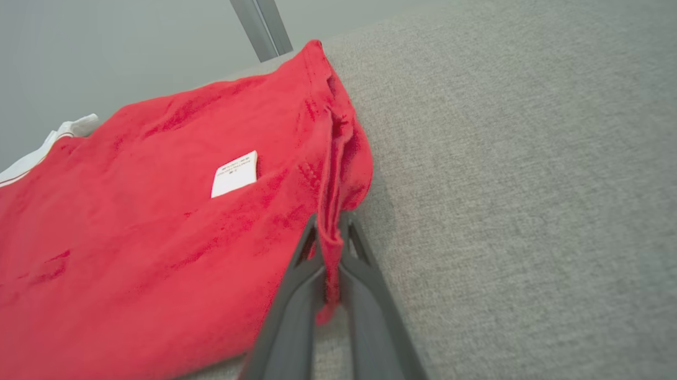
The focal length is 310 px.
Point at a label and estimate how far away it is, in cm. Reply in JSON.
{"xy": [235, 174], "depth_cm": 16.3}
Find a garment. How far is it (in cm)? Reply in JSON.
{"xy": [121, 269], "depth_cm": 14.3}
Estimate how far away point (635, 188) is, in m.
0.115
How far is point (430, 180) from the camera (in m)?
0.144
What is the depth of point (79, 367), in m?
0.120
